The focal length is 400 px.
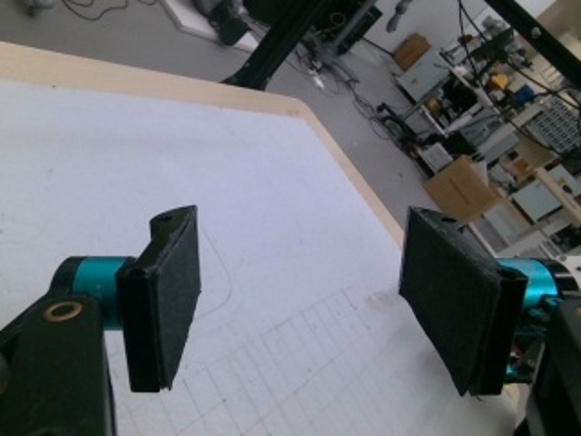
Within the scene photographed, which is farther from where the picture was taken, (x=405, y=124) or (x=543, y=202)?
(x=543, y=202)

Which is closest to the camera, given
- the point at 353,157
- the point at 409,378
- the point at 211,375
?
the point at 211,375

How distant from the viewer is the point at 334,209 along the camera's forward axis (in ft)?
1.703

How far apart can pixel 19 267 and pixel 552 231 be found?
12.174 ft

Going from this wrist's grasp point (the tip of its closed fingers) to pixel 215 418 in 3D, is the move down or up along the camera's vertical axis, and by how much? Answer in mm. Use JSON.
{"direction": "down", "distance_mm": 118}

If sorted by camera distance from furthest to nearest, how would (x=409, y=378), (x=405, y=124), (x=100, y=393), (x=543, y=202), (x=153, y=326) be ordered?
1. (x=543, y=202)
2. (x=405, y=124)
3. (x=409, y=378)
4. (x=153, y=326)
5. (x=100, y=393)

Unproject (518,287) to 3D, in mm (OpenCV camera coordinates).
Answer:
(39, 12, 71)

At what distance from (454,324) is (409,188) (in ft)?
9.570

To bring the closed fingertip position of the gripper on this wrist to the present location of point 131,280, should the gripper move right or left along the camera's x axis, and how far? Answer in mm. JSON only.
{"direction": "left", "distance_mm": 30}

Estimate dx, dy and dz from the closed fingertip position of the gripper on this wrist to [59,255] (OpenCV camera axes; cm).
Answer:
(-14.6, 1.6, 12.2)

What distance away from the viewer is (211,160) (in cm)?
40.4

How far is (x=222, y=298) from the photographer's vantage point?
0.304 metres

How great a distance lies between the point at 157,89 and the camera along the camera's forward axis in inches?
16.80

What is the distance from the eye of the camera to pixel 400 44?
4.613m

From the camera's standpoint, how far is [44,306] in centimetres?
6.4

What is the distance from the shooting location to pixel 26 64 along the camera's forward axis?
1.044 ft

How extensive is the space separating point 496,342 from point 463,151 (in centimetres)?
375.3

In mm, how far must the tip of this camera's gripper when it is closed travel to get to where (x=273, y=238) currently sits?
282

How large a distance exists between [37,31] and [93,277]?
5.286 feet

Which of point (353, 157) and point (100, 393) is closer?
point (100, 393)

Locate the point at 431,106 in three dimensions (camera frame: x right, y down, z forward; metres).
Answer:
(1.409, -1.126, 4.067)

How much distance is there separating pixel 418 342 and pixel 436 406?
2.77 inches

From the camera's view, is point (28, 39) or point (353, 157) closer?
point (28, 39)

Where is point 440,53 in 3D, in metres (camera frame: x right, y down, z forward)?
(1.525, -1.684, 4.130)

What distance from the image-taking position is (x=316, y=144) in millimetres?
610

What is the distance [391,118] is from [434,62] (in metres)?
1.209

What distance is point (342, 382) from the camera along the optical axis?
1.112ft
